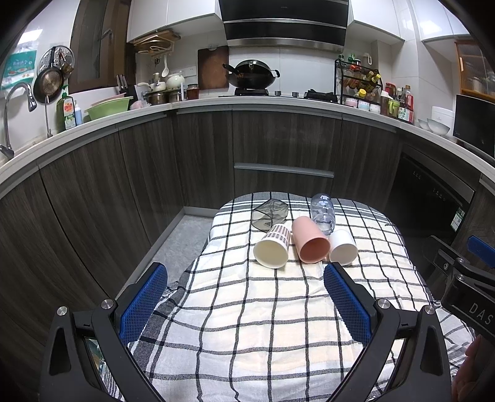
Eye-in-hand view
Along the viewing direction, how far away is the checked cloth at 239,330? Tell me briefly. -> 27.3 cm.
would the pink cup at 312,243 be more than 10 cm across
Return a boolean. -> false
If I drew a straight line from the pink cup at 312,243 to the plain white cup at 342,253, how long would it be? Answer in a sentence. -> The distance is about 7.7 cm.
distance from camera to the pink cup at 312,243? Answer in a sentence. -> It's about 41.2 cm away.
